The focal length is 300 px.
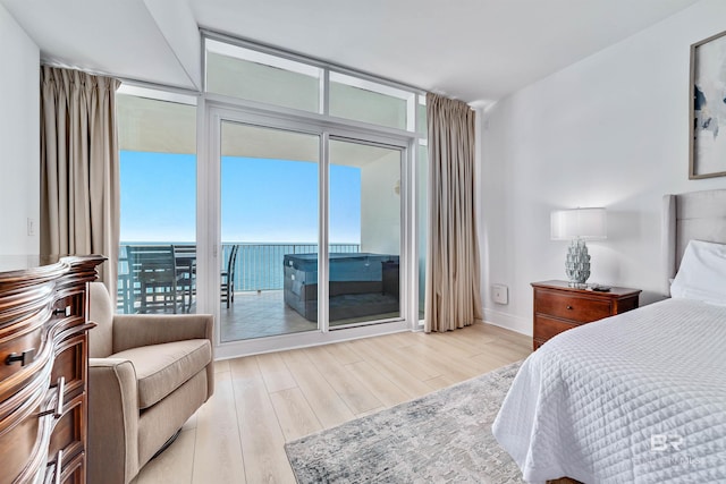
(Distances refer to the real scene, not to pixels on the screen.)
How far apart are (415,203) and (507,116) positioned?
1.49 meters

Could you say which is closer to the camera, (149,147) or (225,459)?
(225,459)

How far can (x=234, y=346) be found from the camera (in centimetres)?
267

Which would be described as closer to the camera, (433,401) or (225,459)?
(225,459)

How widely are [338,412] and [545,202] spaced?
285cm

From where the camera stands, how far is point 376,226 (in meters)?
3.42

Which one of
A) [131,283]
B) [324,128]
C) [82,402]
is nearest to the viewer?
[82,402]

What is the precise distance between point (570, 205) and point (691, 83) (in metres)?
1.16

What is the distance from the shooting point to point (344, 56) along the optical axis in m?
2.83

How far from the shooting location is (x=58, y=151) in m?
2.10

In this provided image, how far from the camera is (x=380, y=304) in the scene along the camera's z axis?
3471 mm

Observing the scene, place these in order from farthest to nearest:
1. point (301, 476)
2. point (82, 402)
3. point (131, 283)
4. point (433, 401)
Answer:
point (131, 283) → point (433, 401) → point (301, 476) → point (82, 402)

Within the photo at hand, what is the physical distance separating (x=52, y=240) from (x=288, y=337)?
6.18 ft

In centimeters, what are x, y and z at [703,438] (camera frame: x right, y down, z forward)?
(76, 44, 67)

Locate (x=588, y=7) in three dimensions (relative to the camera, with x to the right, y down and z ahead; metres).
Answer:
(1.64, -1.71, 2.19)

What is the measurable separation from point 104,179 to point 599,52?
4.27m

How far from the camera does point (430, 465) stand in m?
1.38

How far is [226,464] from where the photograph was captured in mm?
1406

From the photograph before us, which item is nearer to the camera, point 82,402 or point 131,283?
point 82,402

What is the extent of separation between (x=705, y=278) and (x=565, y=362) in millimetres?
1686

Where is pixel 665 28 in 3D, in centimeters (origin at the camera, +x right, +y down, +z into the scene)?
(234, -165, 232)

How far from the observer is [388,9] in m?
2.21

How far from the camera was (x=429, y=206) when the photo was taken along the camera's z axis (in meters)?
3.41
